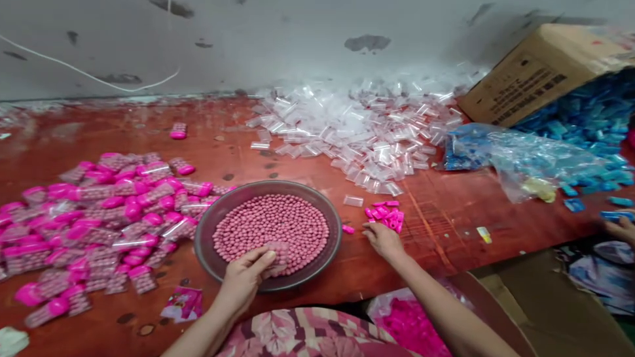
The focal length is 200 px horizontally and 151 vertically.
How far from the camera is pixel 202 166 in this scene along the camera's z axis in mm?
617

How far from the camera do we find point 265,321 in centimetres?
29.8

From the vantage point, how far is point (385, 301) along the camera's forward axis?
0.550 m

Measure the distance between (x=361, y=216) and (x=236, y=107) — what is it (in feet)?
2.109

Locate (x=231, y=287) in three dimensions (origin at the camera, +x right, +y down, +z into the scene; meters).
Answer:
(-0.121, 0.205, 0.292)

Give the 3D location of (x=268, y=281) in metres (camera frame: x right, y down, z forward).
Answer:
(-0.104, 0.295, 0.440)

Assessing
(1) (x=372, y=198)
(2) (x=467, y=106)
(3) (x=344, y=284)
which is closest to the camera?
(3) (x=344, y=284)

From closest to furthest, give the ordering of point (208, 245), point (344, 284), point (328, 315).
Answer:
point (328, 315)
point (208, 245)
point (344, 284)

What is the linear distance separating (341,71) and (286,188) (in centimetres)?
68.3

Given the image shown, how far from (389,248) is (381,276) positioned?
165 millimetres

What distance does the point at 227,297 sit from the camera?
0.931 feet

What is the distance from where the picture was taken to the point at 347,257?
1.701 feet

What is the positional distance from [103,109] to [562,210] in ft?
5.216

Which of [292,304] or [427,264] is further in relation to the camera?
[427,264]

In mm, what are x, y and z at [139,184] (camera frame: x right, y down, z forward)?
(-407, 20, 487)

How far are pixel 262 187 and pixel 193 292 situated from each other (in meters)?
0.340

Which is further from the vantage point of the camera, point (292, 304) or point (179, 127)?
point (179, 127)

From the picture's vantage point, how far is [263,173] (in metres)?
0.617

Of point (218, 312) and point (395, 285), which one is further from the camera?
point (395, 285)

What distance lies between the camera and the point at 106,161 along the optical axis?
21.91 inches

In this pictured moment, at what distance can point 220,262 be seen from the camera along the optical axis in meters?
0.431

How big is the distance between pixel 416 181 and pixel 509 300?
2.920ft

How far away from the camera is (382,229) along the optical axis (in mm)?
449
